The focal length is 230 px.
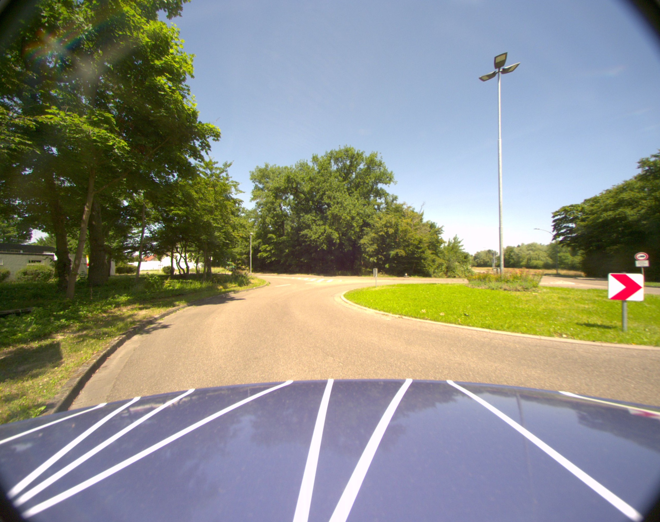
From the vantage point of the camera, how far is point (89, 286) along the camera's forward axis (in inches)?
442

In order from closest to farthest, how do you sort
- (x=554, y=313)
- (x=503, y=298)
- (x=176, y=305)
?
(x=554, y=313) < (x=503, y=298) < (x=176, y=305)

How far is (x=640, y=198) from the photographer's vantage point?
23707 mm

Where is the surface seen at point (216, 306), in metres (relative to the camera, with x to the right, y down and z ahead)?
(-4.76, 1.78, 9.59)

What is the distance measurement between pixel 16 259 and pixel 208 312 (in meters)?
23.8

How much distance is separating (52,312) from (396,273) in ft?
89.5

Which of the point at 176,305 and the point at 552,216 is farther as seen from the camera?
the point at 552,216

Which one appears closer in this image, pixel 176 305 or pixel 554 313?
pixel 554 313

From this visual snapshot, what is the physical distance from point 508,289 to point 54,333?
44.6ft

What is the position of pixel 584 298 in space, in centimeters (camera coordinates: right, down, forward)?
(930, 128, 852)

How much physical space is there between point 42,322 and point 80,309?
7.15 ft

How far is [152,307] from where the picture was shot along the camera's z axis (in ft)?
28.8

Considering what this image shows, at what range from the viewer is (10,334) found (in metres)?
4.86

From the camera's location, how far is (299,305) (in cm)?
925

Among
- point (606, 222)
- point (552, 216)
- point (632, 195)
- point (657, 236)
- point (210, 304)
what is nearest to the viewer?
point (210, 304)

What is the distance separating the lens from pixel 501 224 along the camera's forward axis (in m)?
10.2

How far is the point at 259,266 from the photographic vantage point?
136ft

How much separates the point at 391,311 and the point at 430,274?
2271 cm

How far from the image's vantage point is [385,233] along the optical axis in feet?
91.8

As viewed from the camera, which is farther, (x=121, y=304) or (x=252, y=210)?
(x=252, y=210)

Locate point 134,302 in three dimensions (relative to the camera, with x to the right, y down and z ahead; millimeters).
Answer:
(-7803, 1533, 9187)

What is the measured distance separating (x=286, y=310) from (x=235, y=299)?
4.58 meters

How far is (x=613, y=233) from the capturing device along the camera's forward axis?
26.9m
